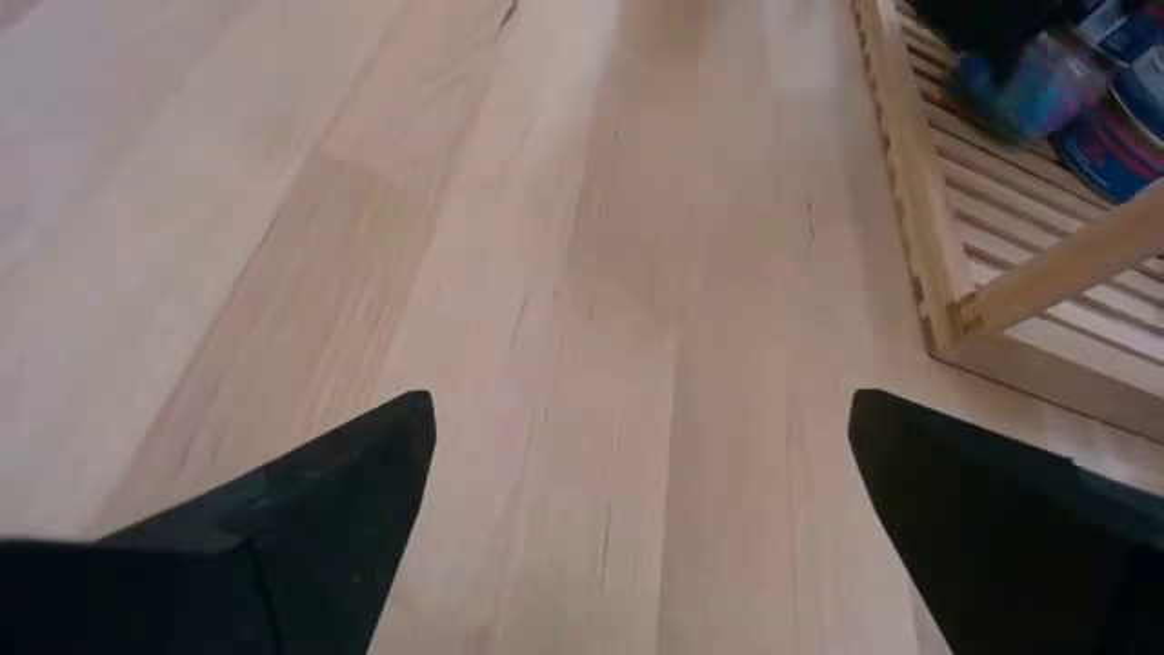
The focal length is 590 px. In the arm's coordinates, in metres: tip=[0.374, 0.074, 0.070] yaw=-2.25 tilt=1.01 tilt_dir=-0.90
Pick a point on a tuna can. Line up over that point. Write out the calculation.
Tuna can: pixel (1110, 148)
Spot straight below the gripper: (537, 526)
Error right in the image ≈ 0.358 m
Error up in the image ≈ 0.266 m
Image right, in the arm's axes = (cos(yaw), sin(yaw)) = (cos(-2.25), sin(-2.25)) = (-0.628, -0.778)
Image up, in the arm's axes = (-sin(yaw), cos(yaw)) = (0.778, -0.628)
Move = error right * image right + error up * image up = 0.358 * (-0.628, -0.778) + 0.266 * (0.778, -0.628) = (-0.018, -0.446) m
New position = tip + move = (0.374, 0.074) + (-0.018, -0.446) = (0.356, -0.372) m
Distance to move = sqrt((-0.018)^2 + (-0.446)^2) = 0.446 m
Lined up before the move (within 0.02 m)? 0.446 >= 0.02, so no
